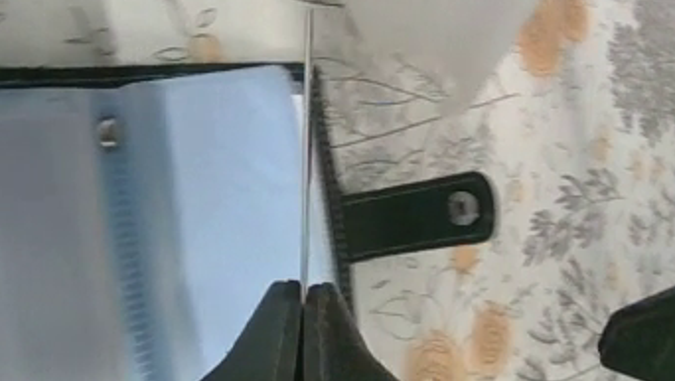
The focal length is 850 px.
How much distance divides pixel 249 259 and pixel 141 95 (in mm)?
53

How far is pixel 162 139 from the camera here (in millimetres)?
204

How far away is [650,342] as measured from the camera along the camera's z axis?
8.22 inches

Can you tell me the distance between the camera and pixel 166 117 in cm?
20.6

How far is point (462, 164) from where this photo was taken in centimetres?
32.2

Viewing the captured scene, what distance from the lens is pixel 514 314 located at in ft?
1.12

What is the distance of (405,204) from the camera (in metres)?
0.26

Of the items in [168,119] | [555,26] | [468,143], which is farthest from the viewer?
[555,26]

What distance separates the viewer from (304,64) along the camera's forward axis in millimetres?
258

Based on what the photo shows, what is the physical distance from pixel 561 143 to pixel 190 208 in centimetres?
22.7

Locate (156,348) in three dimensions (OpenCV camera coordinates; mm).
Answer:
(-43, 38, 201)

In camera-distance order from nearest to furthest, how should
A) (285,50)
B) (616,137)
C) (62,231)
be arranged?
(62,231)
(285,50)
(616,137)

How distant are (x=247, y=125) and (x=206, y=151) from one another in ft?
0.05

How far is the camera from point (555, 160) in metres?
0.38

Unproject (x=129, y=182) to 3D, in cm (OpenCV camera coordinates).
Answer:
(-4.8, -0.2, 19.6)

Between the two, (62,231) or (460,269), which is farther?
(460,269)

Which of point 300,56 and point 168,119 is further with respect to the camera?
point 300,56

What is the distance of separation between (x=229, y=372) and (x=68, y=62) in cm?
12.0

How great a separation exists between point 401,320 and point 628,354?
0.297ft

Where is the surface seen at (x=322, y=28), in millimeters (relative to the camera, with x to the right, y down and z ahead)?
(-5, -51, 266)

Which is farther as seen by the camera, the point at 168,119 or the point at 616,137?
the point at 616,137

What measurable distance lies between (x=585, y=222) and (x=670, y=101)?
0.472 ft

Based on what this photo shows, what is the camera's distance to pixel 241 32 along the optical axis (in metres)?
0.24
